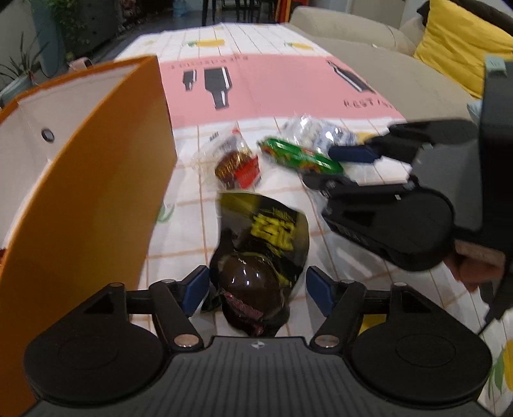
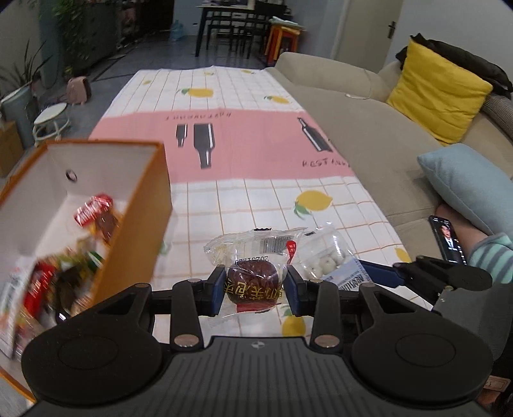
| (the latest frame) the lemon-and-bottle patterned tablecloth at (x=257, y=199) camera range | 0.385 metres. |
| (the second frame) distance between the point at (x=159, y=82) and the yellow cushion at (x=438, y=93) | 1.100 metres. |
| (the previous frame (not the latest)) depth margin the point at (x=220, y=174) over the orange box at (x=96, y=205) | 0.100 metres. |
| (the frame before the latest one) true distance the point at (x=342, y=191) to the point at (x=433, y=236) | 0.070 metres. |
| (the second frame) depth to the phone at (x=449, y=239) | 0.388 metres. |
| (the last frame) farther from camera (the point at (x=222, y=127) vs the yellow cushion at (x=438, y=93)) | The yellow cushion at (x=438, y=93). |
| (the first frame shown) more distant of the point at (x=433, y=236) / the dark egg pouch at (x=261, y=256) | The dark egg pouch at (x=261, y=256). |
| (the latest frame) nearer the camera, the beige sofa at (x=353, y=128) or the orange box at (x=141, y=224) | The orange box. |
